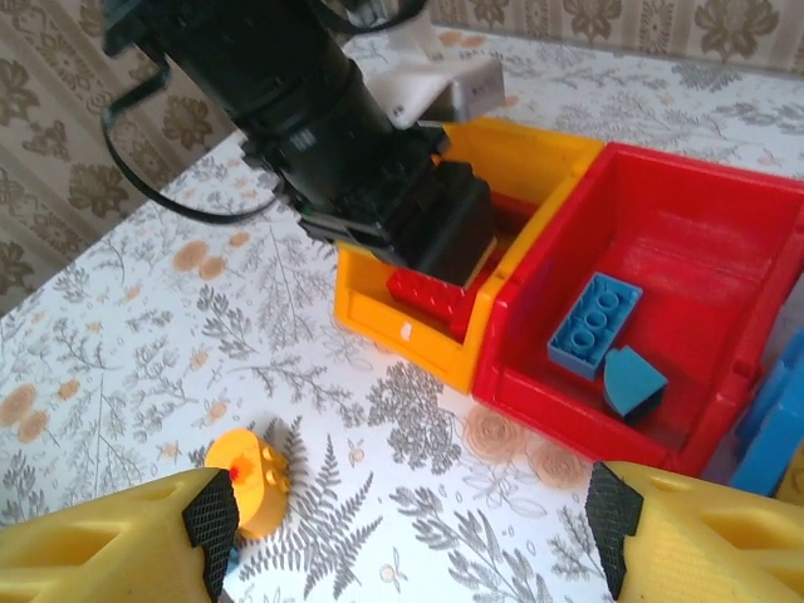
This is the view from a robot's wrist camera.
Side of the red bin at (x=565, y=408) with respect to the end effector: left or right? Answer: For the red bin at (x=565, y=408), it's right.
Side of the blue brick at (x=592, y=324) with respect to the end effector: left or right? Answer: For the blue brick at (x=592, y=324), it's right.
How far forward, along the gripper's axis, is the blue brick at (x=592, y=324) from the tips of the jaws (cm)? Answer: Around 20.2 centimeters to go.
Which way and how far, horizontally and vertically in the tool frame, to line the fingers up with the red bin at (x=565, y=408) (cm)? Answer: Move 8.4 centimeters right and 8.8 centimeters down.
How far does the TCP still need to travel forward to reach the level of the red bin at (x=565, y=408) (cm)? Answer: I'd say 13.9 centimeters.
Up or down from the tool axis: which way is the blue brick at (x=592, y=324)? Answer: It's down in the gripper's frame.
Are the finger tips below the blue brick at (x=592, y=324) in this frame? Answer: Yes.
